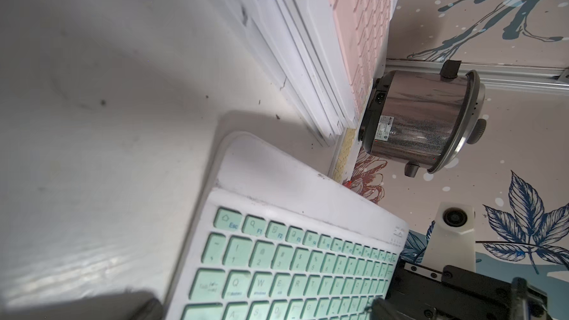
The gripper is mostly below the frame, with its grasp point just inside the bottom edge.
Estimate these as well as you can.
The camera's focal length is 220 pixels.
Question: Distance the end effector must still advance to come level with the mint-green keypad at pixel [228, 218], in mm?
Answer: Close to 23 mm.

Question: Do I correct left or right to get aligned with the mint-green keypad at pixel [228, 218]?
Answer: Pretty sure it's left.

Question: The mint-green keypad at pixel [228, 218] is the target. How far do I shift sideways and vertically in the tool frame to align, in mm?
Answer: It's 17 mm left and 28 mm up.

